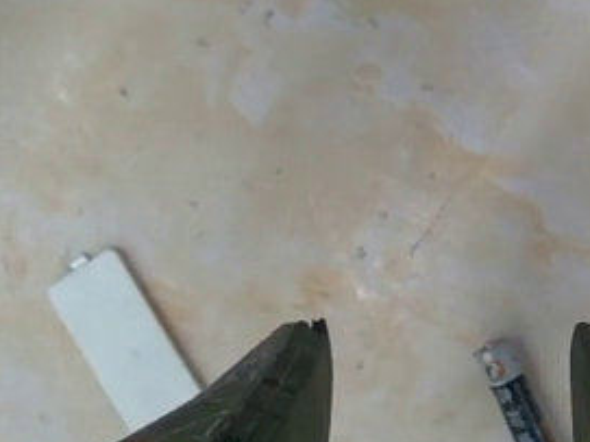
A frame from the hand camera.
(1) Depth estimate for point <403, 436>, please.
Solution: I'd estimate 25.4 centimeters.
(2) Let me know whether point <384, 179> is farther from the camera than 37 centimeters. (Y/N)
Solution: N
(3) Please tell me whether point <271, 379> or point <440, 75> is farther from the camera.
Solution: I think point <440, 75>.
(4) Please tell me the depth of point <558, 103> as seen from the camera.
Solution: It's roughly 23.5 centimeters from the lens.
(5) Can you tell how far point <484, 51> is from the camera?
Solution: 23.9 centimeters or so.
